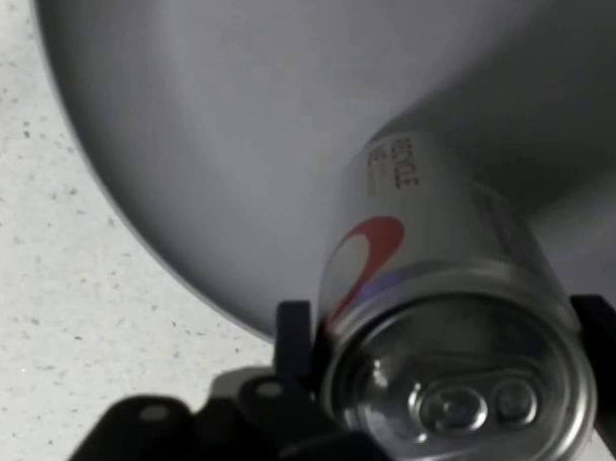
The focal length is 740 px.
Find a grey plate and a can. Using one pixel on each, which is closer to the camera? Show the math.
Grey plate: at (265, 30), depth ≈ 22.1 cm
Can: at (458, 377), depth ≈ 14.3 cm
Compare the depths: 14.3 < 22.1
Answer: can
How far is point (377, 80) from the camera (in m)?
0.23
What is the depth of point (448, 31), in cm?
22.1
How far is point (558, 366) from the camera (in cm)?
14.2
